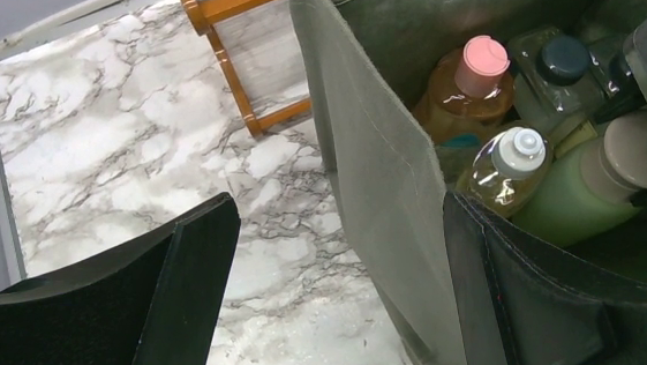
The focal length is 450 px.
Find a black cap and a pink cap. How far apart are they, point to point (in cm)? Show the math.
Black cap: pixel (563, 59), depth ~ 31.5 cm
Pink cap: pixel (484, 64), depth ~ 28.8 cm
Difference in the image plane ~ 6.3 cm
Depth difference = 31.5 - 28.8 = 2.7 cm
Total distance = sqrt(difference in the image plane**2 + depth difference**2) = sqrt(6.3**2 + 2.7**2) = 6.9 cm
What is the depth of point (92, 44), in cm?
53.8
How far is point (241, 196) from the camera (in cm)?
46.8
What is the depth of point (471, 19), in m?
0.279
